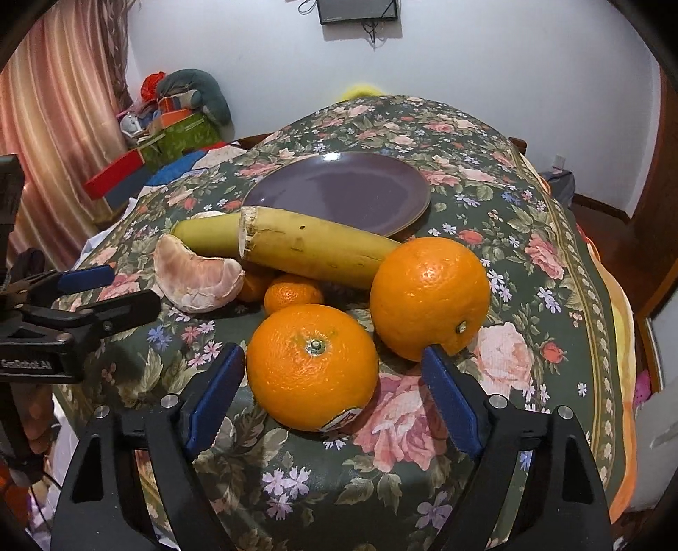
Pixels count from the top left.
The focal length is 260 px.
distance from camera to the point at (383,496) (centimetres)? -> 8.5 cm or so.
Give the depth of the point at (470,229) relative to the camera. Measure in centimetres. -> It's roughly 21.5 cm from the lens.
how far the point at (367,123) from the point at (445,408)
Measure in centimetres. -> It comes to 53.7 cm.
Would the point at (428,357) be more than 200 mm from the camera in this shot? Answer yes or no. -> No.
